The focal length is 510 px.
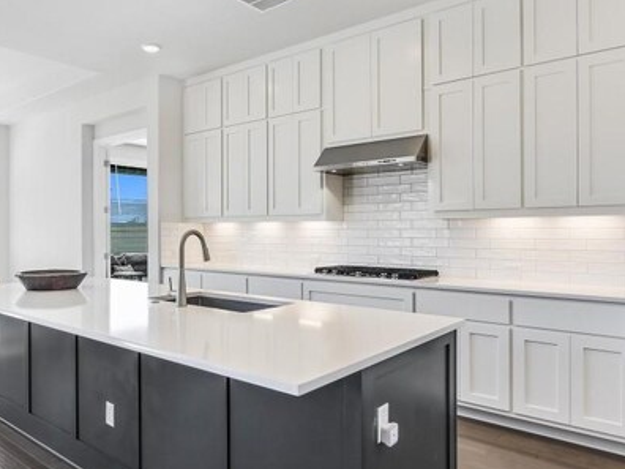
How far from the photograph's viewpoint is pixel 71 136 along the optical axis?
21.5ft

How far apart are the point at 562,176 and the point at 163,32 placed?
10.3 feet

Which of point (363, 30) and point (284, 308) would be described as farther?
point (363, 30)

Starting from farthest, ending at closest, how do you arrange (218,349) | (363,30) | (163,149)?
(163,149) → (363,30) → (218,349)

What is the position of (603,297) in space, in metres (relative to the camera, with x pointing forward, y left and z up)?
(3.05, -1.57, -0.35)

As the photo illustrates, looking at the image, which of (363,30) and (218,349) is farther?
(363,30)

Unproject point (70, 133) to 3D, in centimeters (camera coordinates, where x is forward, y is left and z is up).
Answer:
(658, 327, 137)

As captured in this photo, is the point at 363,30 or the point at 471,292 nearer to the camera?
the point at 471,292

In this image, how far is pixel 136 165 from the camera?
7597 millimetres

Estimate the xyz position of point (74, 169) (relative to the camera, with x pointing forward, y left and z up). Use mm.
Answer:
(6510, 3175, 866)

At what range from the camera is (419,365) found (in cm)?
203

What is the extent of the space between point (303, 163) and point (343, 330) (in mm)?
2718

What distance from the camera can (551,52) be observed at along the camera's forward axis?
342 cm

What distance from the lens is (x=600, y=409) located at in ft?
10.2

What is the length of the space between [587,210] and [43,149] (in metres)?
6.76

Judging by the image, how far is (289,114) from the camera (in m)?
4.67

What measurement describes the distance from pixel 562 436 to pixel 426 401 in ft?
5.64

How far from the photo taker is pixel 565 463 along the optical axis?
9.94 ft

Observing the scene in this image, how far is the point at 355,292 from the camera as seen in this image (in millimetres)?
3967

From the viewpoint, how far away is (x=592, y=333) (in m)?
3.12

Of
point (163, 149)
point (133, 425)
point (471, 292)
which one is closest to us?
point (133, 425)

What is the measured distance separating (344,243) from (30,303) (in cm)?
279

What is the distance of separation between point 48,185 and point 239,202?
3.63 metres
